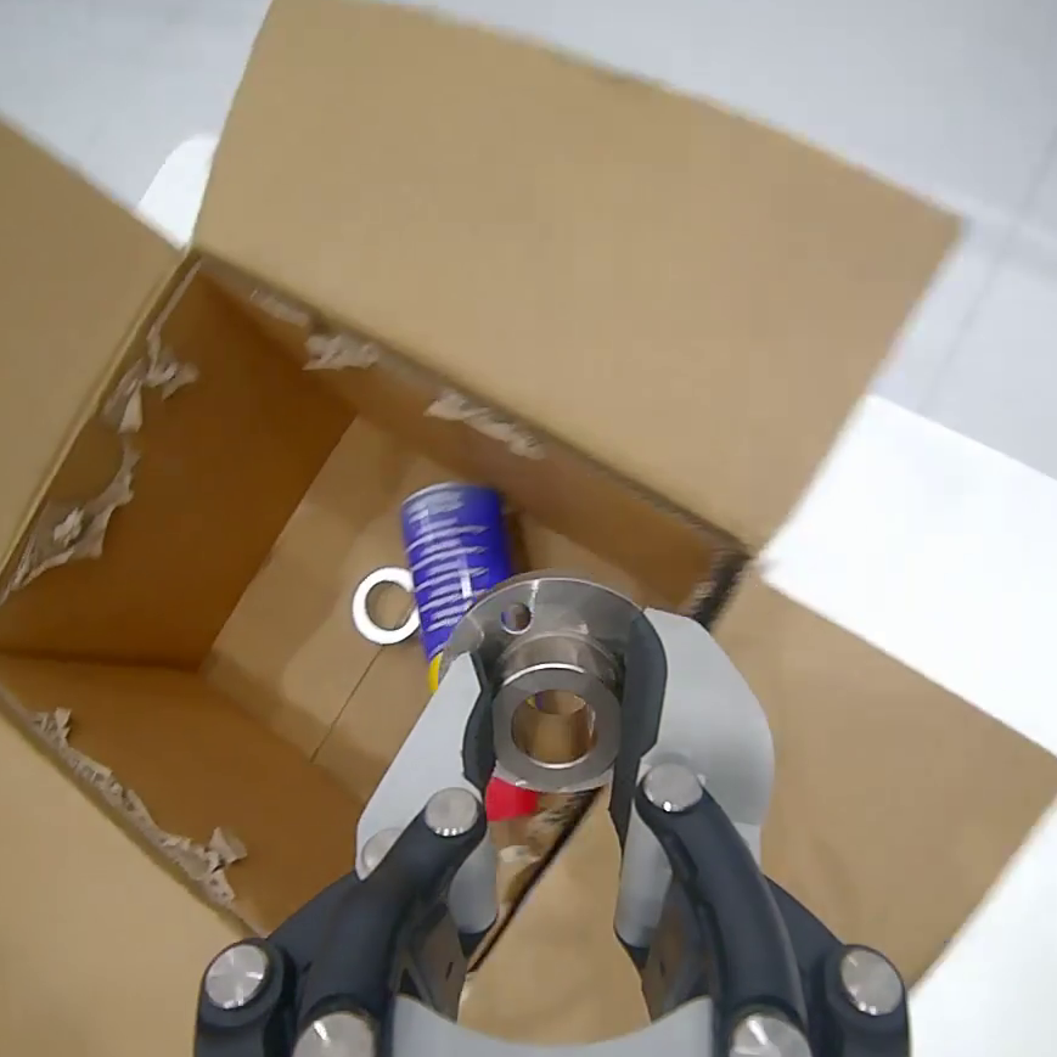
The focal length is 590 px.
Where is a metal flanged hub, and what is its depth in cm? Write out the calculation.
Position in the image: (547, 633)
Opposite edges: (517, 784), (551, 573)
Span in the image = sqrt((551 - 517)^2 + (784 - 573)^2) = 214 px
Real span: about 4.3 cm
Depth = focal length * real span / span in the image = 590 * 4.3 / 214 = 11.9 cm
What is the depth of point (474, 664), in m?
0.12
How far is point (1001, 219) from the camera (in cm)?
100.9
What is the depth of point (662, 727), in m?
0.09
